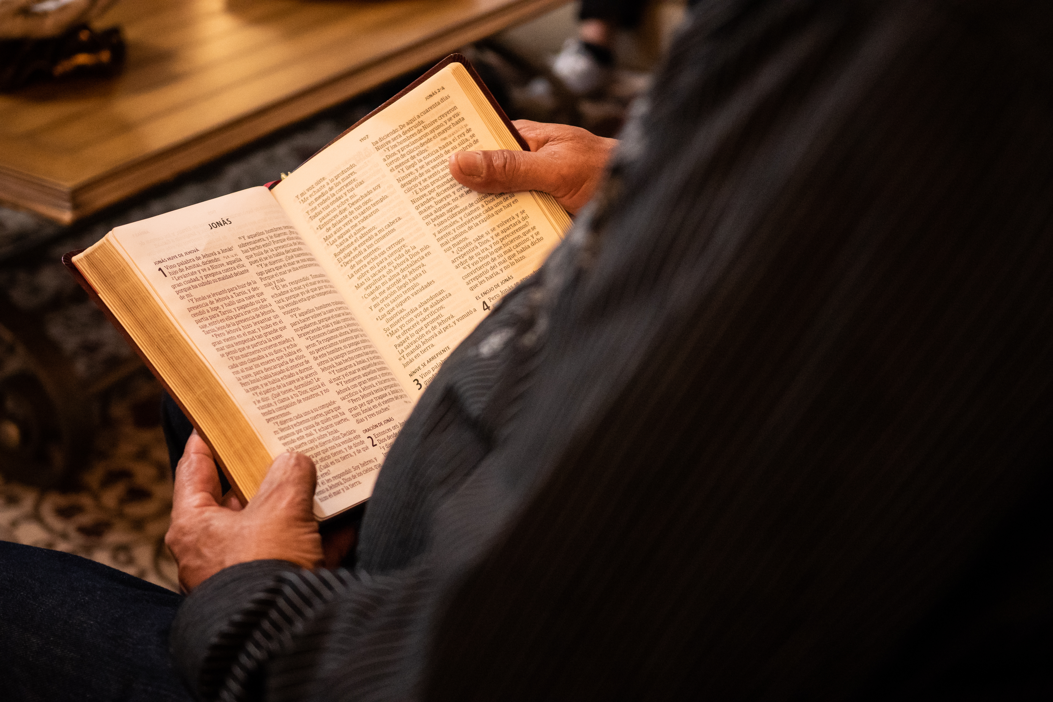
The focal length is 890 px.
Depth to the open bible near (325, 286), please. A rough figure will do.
530 millimetres

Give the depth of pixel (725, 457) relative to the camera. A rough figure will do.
296 millimetres

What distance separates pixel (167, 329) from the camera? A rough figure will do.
481 millimetres

